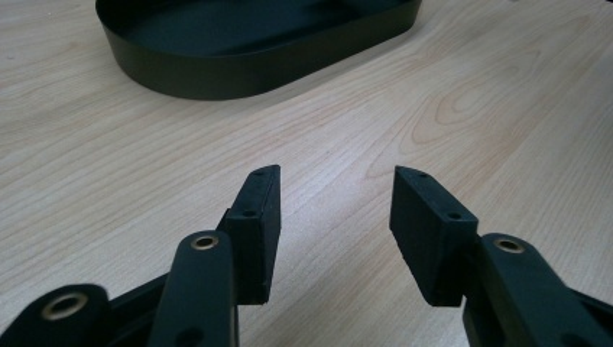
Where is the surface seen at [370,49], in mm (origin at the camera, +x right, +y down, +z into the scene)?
(56, -104, 263)

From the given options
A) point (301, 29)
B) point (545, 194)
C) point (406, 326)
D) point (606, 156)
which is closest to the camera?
point (406, 326)

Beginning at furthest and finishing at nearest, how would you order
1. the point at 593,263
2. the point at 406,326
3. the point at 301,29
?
1. the point at 301,29
2. the point at 593,263
3. the point at 406,326

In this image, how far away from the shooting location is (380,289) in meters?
0.134

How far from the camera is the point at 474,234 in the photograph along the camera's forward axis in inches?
2.78

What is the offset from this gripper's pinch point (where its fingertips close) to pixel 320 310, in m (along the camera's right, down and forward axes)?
(-0.005, 0.049, 0.014)

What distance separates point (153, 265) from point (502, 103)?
0.250 metres

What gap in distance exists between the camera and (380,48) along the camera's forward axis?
0.267m

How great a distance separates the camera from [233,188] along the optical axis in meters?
0.161

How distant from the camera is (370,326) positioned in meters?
0.124

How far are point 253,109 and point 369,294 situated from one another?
130 mm

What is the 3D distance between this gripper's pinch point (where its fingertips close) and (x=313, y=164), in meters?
0.066

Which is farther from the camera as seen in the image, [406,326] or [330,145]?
[330,145]

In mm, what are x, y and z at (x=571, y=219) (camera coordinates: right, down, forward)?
(143, 25, 166)

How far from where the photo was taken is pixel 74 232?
0.139 meters

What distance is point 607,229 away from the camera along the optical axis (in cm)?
16.4

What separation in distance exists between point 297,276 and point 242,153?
0.252 ft

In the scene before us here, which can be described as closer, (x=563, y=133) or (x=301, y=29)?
(x=563, y=133)

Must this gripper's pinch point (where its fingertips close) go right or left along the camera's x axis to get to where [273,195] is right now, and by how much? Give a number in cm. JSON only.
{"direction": "left", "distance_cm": 2.0}

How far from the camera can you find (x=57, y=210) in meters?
0.145

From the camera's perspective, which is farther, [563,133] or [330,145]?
[563,133]

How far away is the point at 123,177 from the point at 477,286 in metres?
0.162

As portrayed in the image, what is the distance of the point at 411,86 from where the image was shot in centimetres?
23.4

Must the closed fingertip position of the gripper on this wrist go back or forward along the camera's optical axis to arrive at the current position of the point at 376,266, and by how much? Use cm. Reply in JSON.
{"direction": "forward", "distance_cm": 2.8}

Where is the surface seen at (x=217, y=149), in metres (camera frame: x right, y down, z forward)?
(-0.050, -0.013, 0.177)

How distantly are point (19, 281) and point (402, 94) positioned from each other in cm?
23.4

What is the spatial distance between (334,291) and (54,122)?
0.600ft
